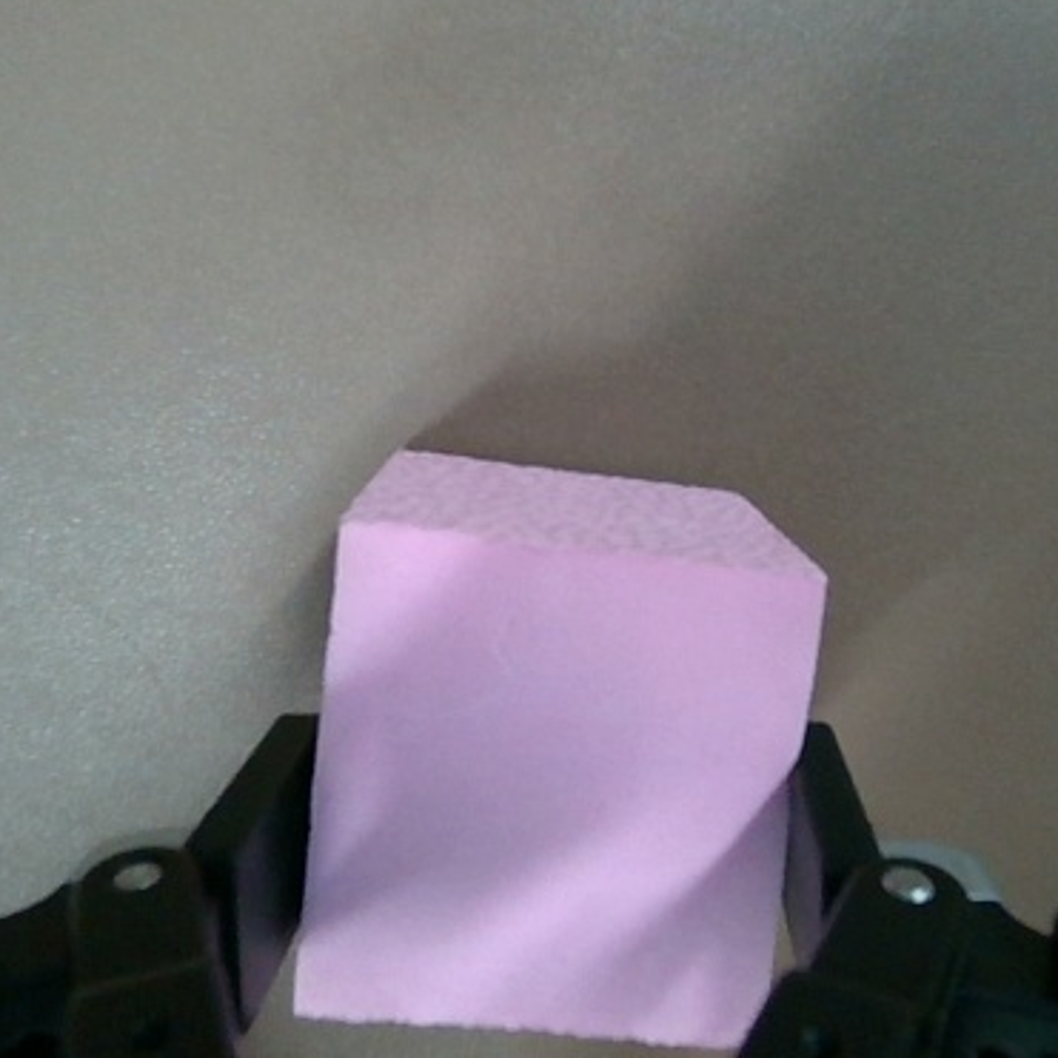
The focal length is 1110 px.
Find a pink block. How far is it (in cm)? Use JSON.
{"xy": [571, 657], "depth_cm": 12.9}
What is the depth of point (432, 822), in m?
0.128
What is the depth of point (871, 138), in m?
0.196
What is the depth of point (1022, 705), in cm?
20.9
